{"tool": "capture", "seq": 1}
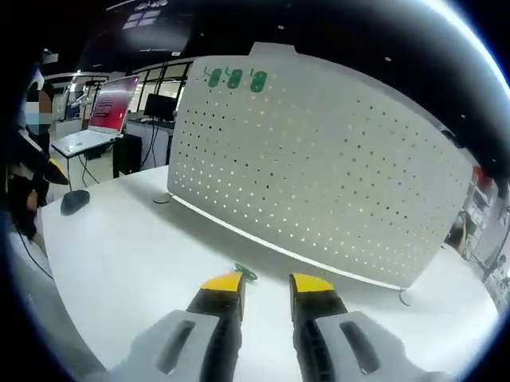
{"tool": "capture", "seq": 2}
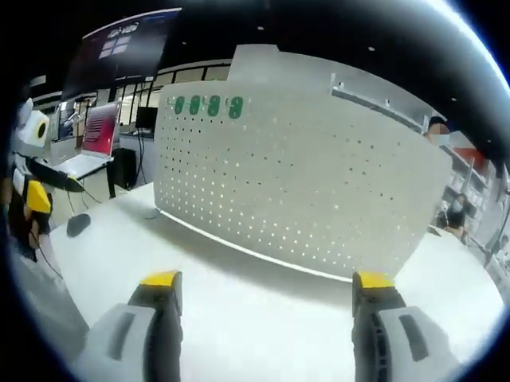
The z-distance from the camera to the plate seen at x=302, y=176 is 29.6 centimeters.
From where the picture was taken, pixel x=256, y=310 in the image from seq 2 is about 25.0 centimeters away.
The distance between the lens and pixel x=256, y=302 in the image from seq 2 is 26.6 centimeters.
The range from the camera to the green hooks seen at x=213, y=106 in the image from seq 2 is 29.6 centimeters.
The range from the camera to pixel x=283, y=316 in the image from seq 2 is 24.6 centimeters.
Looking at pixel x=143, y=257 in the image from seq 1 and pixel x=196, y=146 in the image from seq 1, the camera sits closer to pixel x=143, y=257 in the image from seq 1.
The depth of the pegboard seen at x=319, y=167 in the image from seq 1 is 27.8 centimeters.
